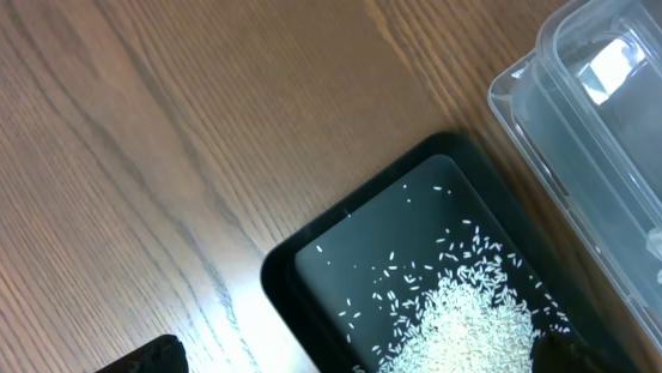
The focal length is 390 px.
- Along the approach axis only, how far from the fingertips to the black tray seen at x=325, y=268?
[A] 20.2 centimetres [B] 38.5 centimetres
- [A] 20.2 centimetres
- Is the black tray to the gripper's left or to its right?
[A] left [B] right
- [A] left
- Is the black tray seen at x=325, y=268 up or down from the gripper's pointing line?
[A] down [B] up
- [A] down
